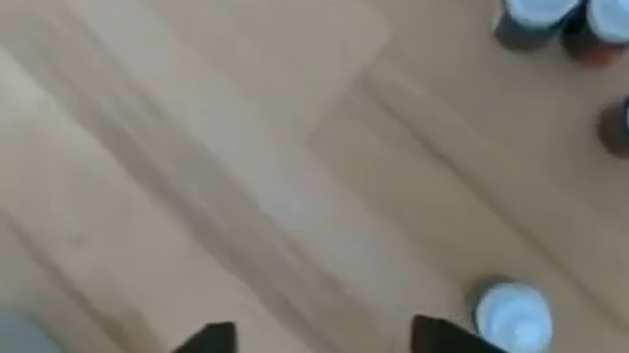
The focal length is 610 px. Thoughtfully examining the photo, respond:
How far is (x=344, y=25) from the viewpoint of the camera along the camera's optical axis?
196 mm

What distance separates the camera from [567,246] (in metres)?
0.181

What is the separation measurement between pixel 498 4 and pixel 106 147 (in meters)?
0.133

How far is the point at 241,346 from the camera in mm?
193

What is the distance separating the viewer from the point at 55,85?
210mm

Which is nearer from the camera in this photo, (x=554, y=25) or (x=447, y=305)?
(x=554, y=25)

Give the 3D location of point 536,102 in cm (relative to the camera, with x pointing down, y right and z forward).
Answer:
(-2.1, 6.4, 18.5)

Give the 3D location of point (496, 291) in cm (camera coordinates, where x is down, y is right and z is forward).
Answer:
(3.1, 4.8, 16.5)

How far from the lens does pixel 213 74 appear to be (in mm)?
201

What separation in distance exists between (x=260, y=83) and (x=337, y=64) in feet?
0.083

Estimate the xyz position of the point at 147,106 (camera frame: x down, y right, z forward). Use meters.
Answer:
(-0.024, -0.057, 0.204)

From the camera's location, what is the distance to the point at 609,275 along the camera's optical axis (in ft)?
0.586

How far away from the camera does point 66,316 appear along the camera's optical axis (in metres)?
0.203

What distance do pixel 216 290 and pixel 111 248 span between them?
40 millimetres

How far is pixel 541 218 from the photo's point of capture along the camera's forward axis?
183mm

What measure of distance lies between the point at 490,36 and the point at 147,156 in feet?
0.376

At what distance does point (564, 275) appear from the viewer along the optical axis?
18.0 cm

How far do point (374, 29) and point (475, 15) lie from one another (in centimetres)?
3.0

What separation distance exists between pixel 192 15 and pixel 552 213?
0.423 ft

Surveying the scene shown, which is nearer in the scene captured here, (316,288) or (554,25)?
(554,25)
